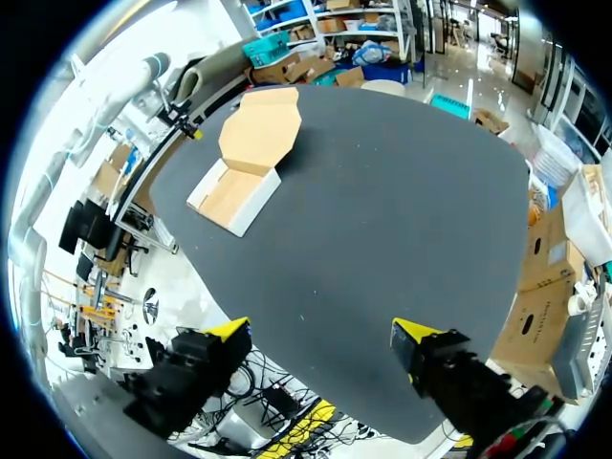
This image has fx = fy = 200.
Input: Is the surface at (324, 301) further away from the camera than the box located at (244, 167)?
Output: Nope
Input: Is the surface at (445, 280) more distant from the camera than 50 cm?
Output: Nope
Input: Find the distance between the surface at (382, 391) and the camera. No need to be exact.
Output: Depth: 21 cm.
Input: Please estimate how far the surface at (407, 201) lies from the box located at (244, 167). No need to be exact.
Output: approx 36 cm
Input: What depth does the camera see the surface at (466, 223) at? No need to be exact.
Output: It's 27 cm away.
